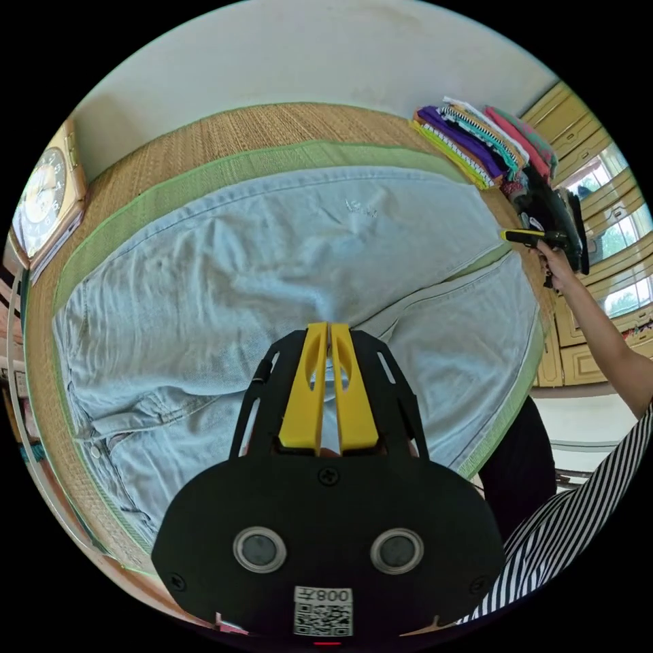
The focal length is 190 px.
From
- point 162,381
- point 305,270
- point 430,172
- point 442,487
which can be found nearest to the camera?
point 442,487

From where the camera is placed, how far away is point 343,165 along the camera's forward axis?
0.960 feet

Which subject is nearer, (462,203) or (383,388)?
(383,388)

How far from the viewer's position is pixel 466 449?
0.246 meters

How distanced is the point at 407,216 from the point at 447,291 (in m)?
0.156

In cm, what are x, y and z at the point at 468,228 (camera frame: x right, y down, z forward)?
(33.4, -25.1, 35.2)

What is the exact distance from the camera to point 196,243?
8.19 inches

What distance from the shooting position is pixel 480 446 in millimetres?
254

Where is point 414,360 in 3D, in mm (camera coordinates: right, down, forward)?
(113, 38, 242)

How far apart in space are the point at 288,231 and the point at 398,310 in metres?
0.184

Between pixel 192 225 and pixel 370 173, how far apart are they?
33.7 cm

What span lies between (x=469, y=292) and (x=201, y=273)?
0.434m

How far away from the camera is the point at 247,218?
23.0 cm

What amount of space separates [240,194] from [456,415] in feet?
1.594

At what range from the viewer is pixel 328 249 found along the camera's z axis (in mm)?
247

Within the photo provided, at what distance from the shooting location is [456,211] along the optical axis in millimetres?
355

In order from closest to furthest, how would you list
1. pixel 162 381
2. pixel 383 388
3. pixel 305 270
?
pixel 383 388 < pixel 162 381 < pixel 305 270

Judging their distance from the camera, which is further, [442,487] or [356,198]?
[356,198]

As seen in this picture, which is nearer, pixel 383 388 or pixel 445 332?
pixel 383 388

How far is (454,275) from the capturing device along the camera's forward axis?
297 mm

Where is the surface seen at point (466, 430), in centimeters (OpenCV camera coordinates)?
(23.1, 16.9, 25.1)

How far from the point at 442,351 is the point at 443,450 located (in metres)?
0.159

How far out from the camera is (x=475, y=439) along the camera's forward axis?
0.831 feet
